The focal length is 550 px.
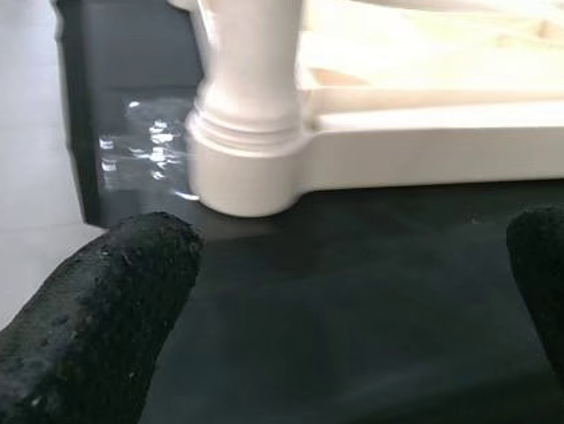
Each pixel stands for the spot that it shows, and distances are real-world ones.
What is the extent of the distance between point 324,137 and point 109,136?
0.454 feet

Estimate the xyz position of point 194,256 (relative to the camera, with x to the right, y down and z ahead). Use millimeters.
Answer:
(-16, 8, 103)

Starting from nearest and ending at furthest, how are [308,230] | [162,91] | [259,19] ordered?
[259,19] < [308,230] < [162,91]

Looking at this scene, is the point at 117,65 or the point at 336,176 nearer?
the point at 336,176

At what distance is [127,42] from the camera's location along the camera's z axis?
0.457 m

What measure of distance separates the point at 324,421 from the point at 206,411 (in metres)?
0.044

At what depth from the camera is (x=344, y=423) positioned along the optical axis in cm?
20.8

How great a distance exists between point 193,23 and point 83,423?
0.477 meters

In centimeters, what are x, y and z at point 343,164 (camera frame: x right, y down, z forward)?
(3.3, -2.6, 29.2)

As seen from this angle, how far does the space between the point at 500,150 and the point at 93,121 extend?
0.251 m

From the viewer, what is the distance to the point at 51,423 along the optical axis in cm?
6.0

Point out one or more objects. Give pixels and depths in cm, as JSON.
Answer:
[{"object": "socket", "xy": [243, 148], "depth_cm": 25.4}]

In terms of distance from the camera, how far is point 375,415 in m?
0.212

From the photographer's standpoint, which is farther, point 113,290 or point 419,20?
point 419,20

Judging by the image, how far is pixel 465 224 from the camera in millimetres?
304

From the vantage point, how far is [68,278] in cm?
7.3

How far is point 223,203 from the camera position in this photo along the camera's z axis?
277 mm

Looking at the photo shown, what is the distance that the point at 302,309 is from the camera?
0.244 meters
